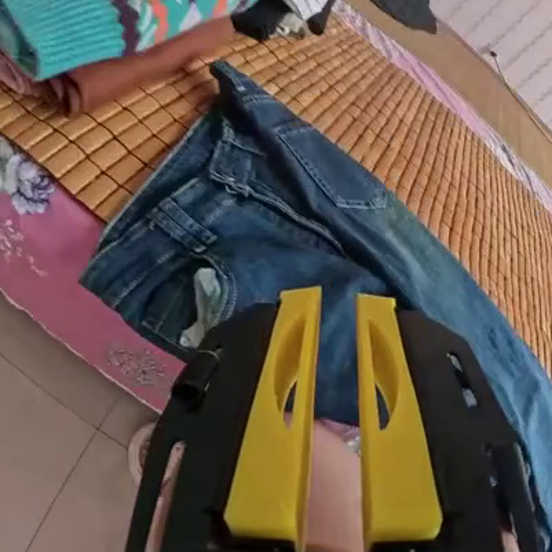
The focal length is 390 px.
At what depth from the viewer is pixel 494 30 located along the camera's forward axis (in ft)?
5.14

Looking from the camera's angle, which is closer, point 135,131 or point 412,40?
point 135,131

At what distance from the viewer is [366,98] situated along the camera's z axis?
2.319 ft

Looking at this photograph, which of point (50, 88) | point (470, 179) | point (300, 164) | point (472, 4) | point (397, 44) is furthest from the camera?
point (472, 4)

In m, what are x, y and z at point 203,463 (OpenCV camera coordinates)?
(-0.016, 0.037, 0.072)

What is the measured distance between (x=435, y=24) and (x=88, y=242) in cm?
175.5

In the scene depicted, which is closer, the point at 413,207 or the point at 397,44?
the point at 413,207

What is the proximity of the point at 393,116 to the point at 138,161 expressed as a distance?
53.6 cm

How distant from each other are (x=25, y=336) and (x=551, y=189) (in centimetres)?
159.6

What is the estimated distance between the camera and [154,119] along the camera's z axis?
0.43m

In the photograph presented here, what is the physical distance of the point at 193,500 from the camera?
0.215 ft

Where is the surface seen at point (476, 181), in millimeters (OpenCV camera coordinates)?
(441, -218, 775)

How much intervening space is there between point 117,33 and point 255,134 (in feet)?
0.64

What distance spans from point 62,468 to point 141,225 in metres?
0.56

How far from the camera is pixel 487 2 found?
148.1cm

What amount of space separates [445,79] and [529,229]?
0.60m

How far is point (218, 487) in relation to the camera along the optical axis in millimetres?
67

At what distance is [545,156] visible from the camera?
1328mm

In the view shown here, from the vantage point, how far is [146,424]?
2.432 feet

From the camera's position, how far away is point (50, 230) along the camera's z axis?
0.36 metres

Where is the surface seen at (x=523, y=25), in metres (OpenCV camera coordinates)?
(1.194, -1.315, 1.470)

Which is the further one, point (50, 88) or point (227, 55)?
point (227, 55)

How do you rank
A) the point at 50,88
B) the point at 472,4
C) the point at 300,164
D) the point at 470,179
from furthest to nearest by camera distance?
1. the point at 472,4
2. the point at 470,179
3. the point at 300,164
4. the point at 50,88
